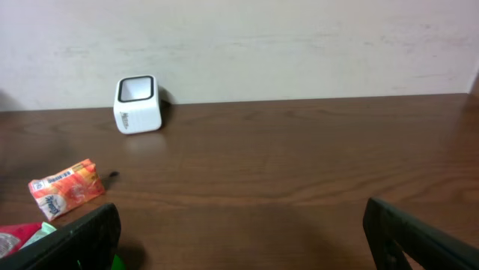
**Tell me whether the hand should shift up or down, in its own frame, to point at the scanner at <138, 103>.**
down

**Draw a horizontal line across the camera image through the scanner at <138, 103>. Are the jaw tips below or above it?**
below

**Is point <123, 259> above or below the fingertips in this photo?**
below

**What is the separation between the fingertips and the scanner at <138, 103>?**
17.1 in

